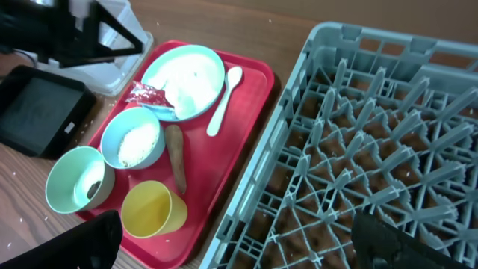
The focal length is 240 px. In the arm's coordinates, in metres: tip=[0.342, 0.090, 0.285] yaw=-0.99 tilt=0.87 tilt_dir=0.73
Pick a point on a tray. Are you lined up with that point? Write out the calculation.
Tray: pixel (161, 251)
Spot straight below the gripper: (271, 239)
Offset right in the image ≈ -0.176 m
Offset up in the image ≈ -0.018 m
Image right, in the arm's axes = (cos(yaw), sin(yaw)) = (cos(-0.99), sin(-0.99)) = (0.549, -0.836)
Image up, in the arm's axes = (-sin(yaw), cos(yaw)) = (0.836, 0.549)
Move = offset right × image right + offset up × image up = -0.176 × (0.549, -0.836) + (-0.018) × (0.836, 0.549) = (-0.112, 0.137) m
Target = tip + move = (0.342, 0.090) + (-0.112, 0.137) = (0.230, 0.227) m
Length of the move = √((-0.112)² + 0.137²) = 0.177 m
Lined up (within 0.02 m)? 0.177 ≥ 0.02, so no
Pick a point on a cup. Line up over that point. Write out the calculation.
Cup: pixel (153, 208)
Spot straight below the gripper: (271, 239)
Offset right in the image ≈ -0.186 m
Offset up in the image ≈ 0.044 m
Image right, in the arm's axes = (cos(yaw), sin(yaw)) = (cos(-0.99), sin(-0.99)) = (0.549, -0.836)
Image up, in the arm's axes = (-sin(yaw), cos(yaw)) = (0.836, 0.549)
Move = offset right × image right + offset up × image up = -0.186 × (0.549, -0.836) + 0.044 × (0.836, 0.549) = (-0.065, 0.180) m
Target = tip + move = (0.342, 0.090) + (-0.065, 0.180) = (0.277, 0.270) m
Length of the move = √((-0.065)² + 0.180²) = 0.191 m
Lined up already (within 0.02 m)? 0.191 ≥ 0.02, so no
